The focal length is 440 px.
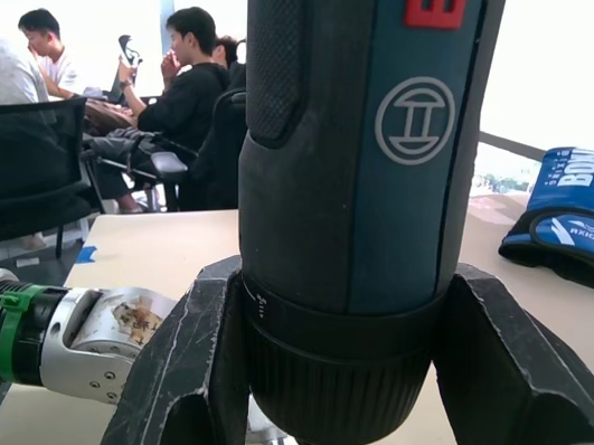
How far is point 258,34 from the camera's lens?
62mm

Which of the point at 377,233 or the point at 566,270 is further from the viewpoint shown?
the point at 566,270

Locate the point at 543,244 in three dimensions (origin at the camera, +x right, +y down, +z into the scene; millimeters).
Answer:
(282, 25, 498)

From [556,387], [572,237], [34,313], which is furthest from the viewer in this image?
[572,237]

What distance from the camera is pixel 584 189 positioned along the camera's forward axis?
562mm

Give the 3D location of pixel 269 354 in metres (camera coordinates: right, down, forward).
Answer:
(-0.005, 0.023, 0.077)

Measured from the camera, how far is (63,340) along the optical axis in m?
0.241

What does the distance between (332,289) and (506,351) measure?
25 mm

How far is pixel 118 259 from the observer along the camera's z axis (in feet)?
1.664

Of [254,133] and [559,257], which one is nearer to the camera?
[254,133]

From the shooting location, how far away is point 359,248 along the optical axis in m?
0.063

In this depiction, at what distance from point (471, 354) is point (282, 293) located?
3.1 cm

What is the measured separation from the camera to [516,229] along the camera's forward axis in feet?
1.801

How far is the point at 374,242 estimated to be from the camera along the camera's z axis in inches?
2.47

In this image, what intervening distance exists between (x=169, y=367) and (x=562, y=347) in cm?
5.5

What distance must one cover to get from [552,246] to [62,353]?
1.599ft

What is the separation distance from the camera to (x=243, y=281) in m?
0.078

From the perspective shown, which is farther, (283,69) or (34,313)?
(34,313)

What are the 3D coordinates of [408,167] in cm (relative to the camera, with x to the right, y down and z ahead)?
(1.5, -0.8, 6.0)

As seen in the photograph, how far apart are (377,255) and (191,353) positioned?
1.15 inches

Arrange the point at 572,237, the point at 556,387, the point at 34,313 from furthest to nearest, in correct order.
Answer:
the point at 572,237 > the point at 34,313 > the point at 556,387

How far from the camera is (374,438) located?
83 mm

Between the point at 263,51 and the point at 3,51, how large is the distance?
1.585m
